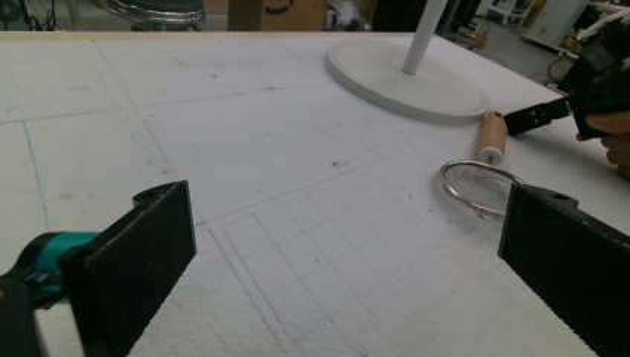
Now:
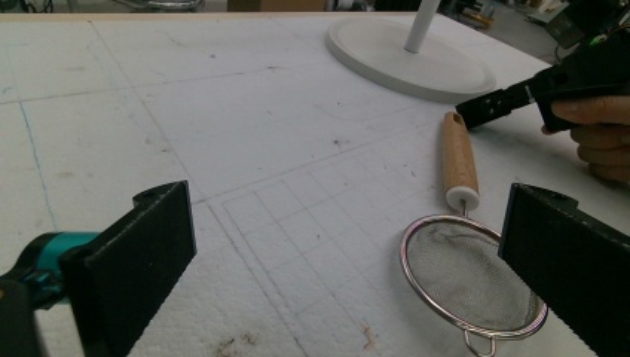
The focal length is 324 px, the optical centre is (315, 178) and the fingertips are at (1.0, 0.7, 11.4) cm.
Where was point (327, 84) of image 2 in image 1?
[326, 105]
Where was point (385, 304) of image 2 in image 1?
[383, 330]
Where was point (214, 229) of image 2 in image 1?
[214, 253]
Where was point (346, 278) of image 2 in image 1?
[345, 304]
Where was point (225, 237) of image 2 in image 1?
[224, 261]
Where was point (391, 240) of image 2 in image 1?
[389, 264]
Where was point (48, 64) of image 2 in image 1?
[52, 83]
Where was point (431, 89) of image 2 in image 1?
[428, 112]
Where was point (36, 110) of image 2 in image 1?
[39, 130]
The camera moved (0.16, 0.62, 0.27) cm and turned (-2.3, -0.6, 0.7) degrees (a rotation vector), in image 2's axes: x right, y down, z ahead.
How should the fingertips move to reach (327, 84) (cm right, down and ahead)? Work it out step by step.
Match in image 1: (326, 105)
Lens distortion: small
Without the rotation = (326, 105) rotated by (2.3, 0.6, -0.7) degrees = (329, 91)
Parallax in y = 91 − 84 = 7 px, too small to triangulate
Estimated depth ≈ 30.8 cm
Right of the camera = (x − centre x) × depth / focal length = (327 − 315) × 30.8 / 324 = 1.1 cm
Down from the camera = (y − centre y) × depth / focal length = (84 − 178) × 30.8 / 324 = -8.9 cm
From the fingertips = (right, down, depth) − fingertips = (1.1, -8.9, 30.8) − (1.0, 0.7, 11.4) = (0.1, -9.6, 19.4) cm
Between the fingers? no
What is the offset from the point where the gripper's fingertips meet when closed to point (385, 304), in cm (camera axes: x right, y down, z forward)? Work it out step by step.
Match in image 1: (383, 330)
Lens distortion: small, but there's too little parallax to triangulate reliably
Estimated depth ≈ 15.2 cm
Right of the camera = (x − centre x) × depth / focal length = (385 − 315) × 15.2 / 324 = 3.3 cm
Down from the camera = (y − centre y) × depth / focal length = (304 − 178) × 15.2 / 324 = 5.9 cm
From the fingertips = (right, down, depth) − fingertips = (3.3, 5.9, 15.2) − (1.0, 0.7, 11.4) = (2.3, 5.2, 3.8) cm
Between the fingers? no
